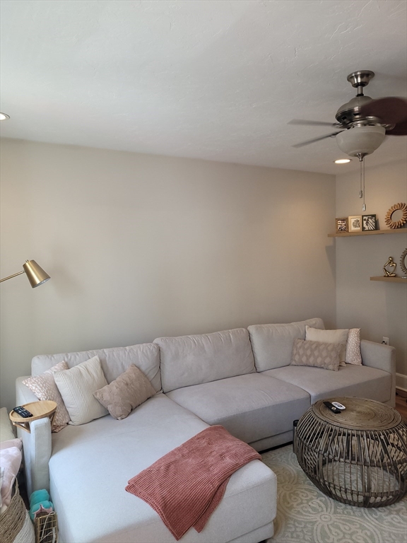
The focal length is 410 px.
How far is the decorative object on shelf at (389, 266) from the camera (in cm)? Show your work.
Edges: (389, 256), (389, 277)
Real size ≈ 22.2 cm
Apparent size = 277 − 256 = 21 px
Depth = focal length × real size ÷ apparent size = 410 × 22.2 ÷ 21 = 433.4 cm
